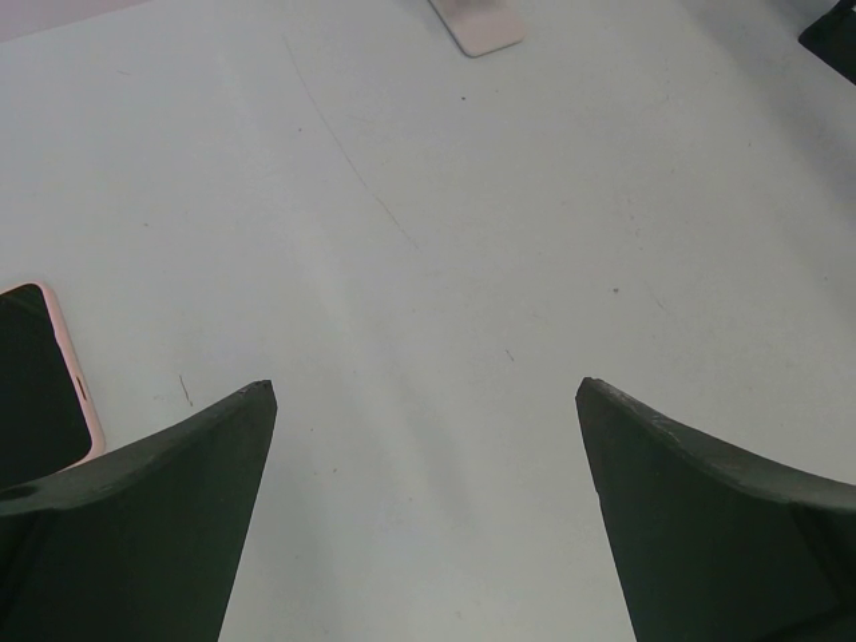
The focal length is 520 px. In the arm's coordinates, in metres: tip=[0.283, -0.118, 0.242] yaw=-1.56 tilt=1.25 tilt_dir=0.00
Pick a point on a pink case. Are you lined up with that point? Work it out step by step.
Pink case: pixel (40, 395)
Where the gripper would land if lowered vertically: (420, 470)
Error right in the image ≈ -0.265 m
Error up in the image ≈ 0.050 m
Image right, in the arm's axes = (cos(yaw), sin(yaw)) = (cos(-1.56), sin(-1.56)) = (0.011, -1.000)
Image up, in the arm's axes = (-sin(yaw), cos(yaw)) = (1.000, 0.011)
Move = error right × image right + error up × image up = -0.265 × (0.011, -1.000) + 0.050 × (1.000, 0.011) = (0.047, 0.266) m
New position = tip + move = (0.283, -0.118) + (0.047, 0.266) = (0.330, 0.148) m
Length of the move = √(0.047² + 0.266²) = 0.270 m
Lined up (within 0.02 m)? 0.270 ≥ 0.02, so no
